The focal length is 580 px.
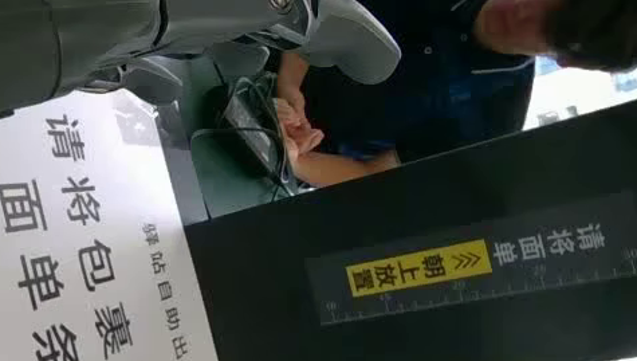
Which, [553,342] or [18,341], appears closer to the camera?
[18,341]

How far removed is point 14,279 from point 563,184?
307 millimetres

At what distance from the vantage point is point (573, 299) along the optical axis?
358mm

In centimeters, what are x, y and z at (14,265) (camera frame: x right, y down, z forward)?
(-15.1, 4.2, 26.9)

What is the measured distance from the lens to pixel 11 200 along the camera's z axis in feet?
0.920

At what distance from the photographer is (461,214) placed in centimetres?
37.3

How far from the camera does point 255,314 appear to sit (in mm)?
418

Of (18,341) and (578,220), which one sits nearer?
(18,341)

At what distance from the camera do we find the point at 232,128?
0.603m

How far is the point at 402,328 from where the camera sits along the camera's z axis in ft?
1.271

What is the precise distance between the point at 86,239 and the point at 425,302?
8.54 inches

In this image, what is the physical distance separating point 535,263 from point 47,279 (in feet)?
0.922

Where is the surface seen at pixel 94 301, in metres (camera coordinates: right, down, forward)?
(-0.129, 0.070, 0.318)

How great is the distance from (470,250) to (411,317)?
5.8 cm

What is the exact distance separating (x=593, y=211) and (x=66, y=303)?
0.301 metres

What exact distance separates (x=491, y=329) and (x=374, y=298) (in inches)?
2.91

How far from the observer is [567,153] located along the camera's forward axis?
35.4 cm

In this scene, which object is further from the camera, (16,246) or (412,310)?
(412,310)

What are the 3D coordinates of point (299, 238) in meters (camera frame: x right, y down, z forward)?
(-0.014, 0.041, 0.406)

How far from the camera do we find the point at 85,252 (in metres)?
0.323

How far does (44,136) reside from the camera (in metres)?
0.318
